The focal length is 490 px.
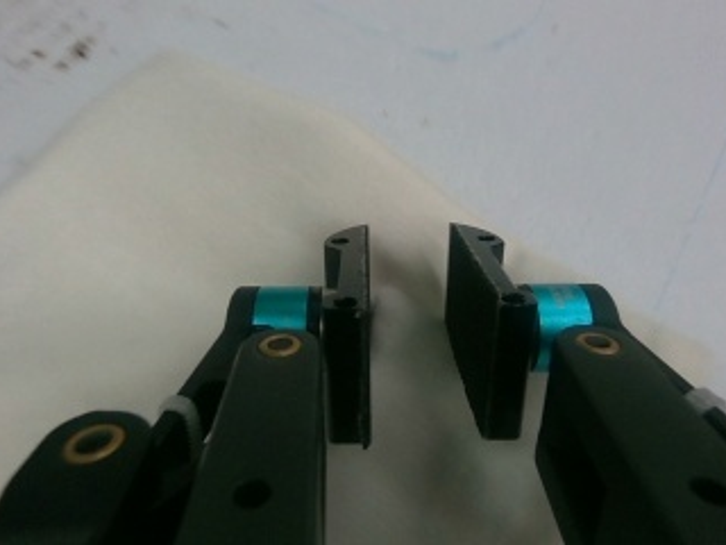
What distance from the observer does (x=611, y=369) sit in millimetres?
67

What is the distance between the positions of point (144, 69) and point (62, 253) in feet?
0.217

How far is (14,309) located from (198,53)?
95 millimetres

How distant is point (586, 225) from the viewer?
136 millimetres

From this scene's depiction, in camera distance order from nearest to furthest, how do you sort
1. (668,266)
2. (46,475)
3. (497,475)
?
(46,475) → (497,475) → (668,266)

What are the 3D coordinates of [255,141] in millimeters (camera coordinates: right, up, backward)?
(-32, 38, -144)

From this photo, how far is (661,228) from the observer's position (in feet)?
0.448

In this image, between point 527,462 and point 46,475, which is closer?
point 46,475

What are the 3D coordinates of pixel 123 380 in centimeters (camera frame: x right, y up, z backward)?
(-5.7, -2.5, -11.6)

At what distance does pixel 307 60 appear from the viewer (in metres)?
0.158

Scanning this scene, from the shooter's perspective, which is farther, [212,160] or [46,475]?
[212,160]

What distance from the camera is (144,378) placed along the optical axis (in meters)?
0.116

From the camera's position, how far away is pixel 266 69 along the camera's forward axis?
157 mm

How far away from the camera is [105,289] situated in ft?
0.409

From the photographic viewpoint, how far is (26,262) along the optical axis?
127 millimetres

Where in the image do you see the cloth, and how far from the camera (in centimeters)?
(110, 260), 12.8 centimeters

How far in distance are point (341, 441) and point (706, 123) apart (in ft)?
0.486

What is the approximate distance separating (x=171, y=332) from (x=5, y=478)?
46mm
